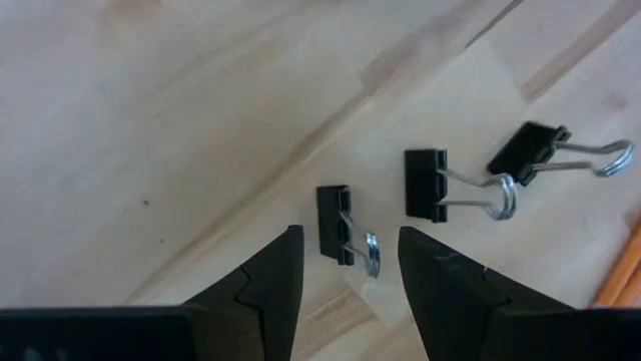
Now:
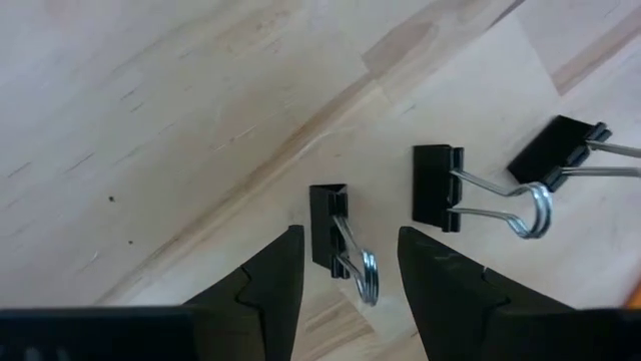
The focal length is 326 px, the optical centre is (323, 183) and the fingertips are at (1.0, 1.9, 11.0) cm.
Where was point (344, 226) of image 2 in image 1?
[348, 218]
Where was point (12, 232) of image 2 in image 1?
[56, 232]
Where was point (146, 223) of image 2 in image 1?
[175, 222]
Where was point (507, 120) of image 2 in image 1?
[484, 127]
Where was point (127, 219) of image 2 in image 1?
[159, 219]
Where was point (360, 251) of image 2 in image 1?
[363, 233]
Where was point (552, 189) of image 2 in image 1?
[524, 182]
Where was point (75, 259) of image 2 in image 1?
[111, 257]
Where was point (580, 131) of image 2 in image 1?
[545, 134]
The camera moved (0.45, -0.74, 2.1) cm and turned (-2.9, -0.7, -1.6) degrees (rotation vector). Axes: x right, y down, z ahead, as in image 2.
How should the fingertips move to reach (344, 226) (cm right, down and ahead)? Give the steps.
Match in image 1: (348, 218)
Lens distortion: small
With the camera's turn undone = (348, 218) rotated by (2.9, 0.7, 1.6) degrees = (351, 202)
Parallax in y = 202 - 226 = -24 px
Pixels from centre = 202 - 183 = 19 px
Depth = (focal length * move down - pixels from centre * move ahead) / parallax = (326 * (-0.74) - 19 * 2.1) / (-24) = (-241.24 - 39.9) / (-24) = -281.14 / (-24) = 11.7 cm
Right of the camera = (x - centre x) * depth / focal length = (344 - 323) * 11.7 / 326 = 0.8 cm
Down from the camera = (y - centre y) * depth / focal length = (226 - 183) * 11.7 / 326 = 1.5 cm
From the fingertips = (right, down, depth) - fingertips = (0.8, 1.5, 11.7) - (1.0, 1.9, 11.0) = (-0.2, -0.4, 0.7) cm
Would closing now pinch that exact spot? maybe
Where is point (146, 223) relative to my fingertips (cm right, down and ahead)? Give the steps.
Match in image 1: (175, 222)
Lens distortion: small
With the camera's turn undone = (175, 222) rotated by (2.9, 0.7, 1.6) degrees = (180, 201)
Parallax in x = 180 - 146 = 34 px
Pixels from centre = 180 - 323 = -143 px
Depth = (focal length * move right - pixels from centre * move ahead) / parallax = (326 * 0.45 - (-143) * 2.1) / 34 = (146.7 - (-300.3)) / 34 = 447 / 34 = 13.1 cm
Right of the camera = (x - centre x) * depth / focal length = (146 - 323) * 13.1 / 326 = -7.1 cm
Down from the camera = (y - centre y) * depth / focal length = (223 - 183) * 13.1 / 326 = 1.6 cm
From the fingertips = (right, down, depth) - fingertips = (-7.1, 1.6, 13.1) - (1.0, 1.9, 11.0) = (-8.1, -0.3, 2.1) cm
Would closing now pinch that exact spot? no
